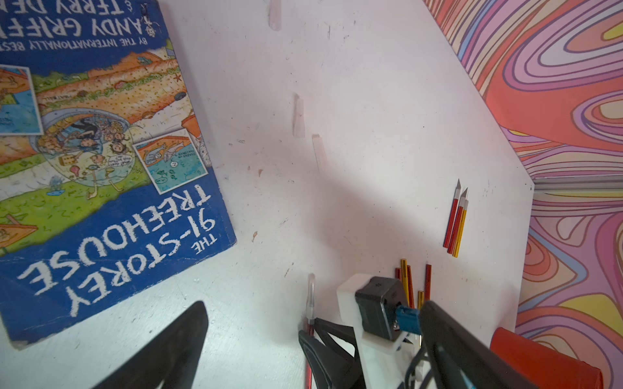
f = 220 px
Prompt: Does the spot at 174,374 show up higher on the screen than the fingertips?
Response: No.

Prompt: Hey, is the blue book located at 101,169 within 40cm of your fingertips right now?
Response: Yes.

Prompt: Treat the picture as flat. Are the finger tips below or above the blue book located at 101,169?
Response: Below.

